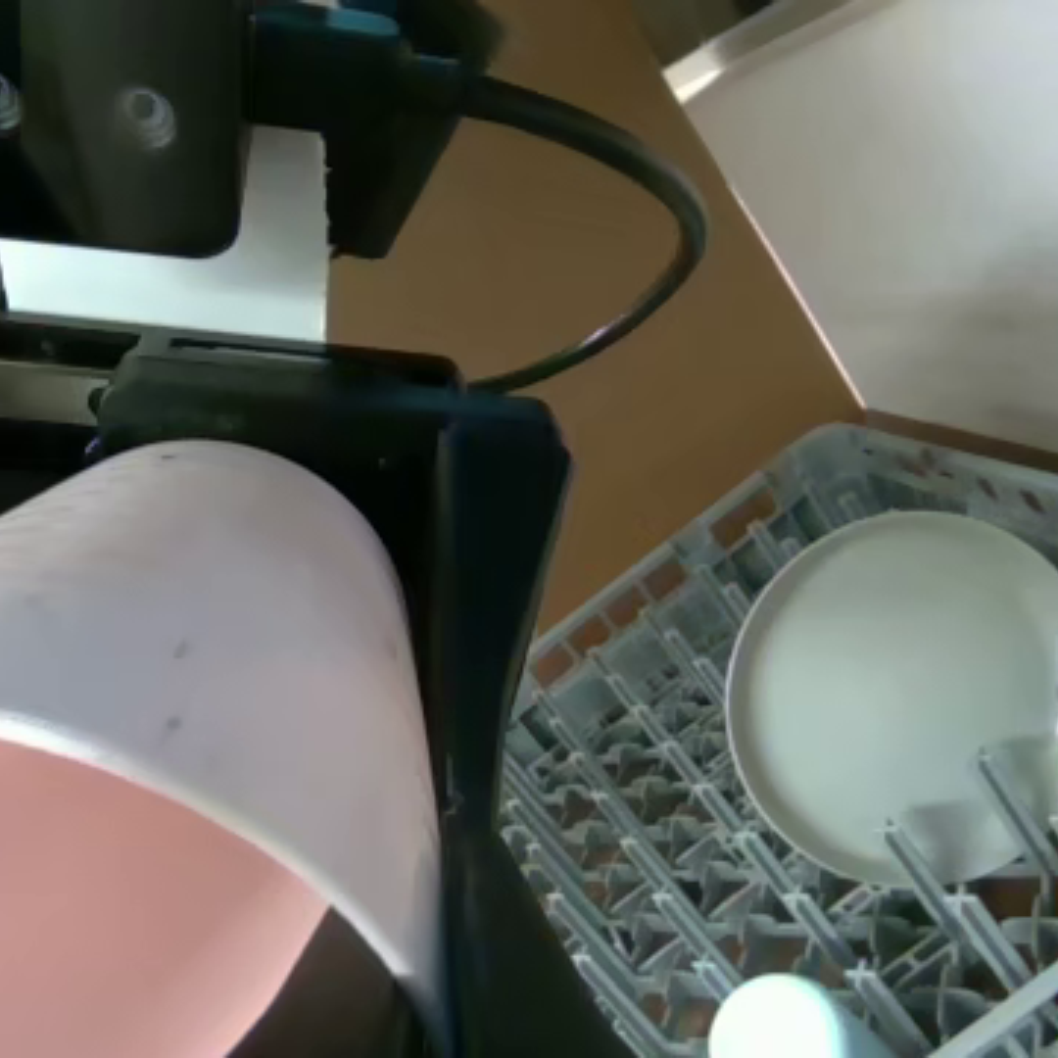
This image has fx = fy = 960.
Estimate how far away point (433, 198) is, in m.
0.872
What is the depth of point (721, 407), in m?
0.952
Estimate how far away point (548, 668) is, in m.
0.804
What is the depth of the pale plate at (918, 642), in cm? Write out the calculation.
Real span: about 18.5 cm
Edge pixels: (860, 880), (957, 519)
Span in pixels = sqrt((957 - 860)^2 + (880 - 519)^2) = 374 px
Depth = focal length * real span / span in pixels = 960 * 18.5 / 374 = 47.5 cm
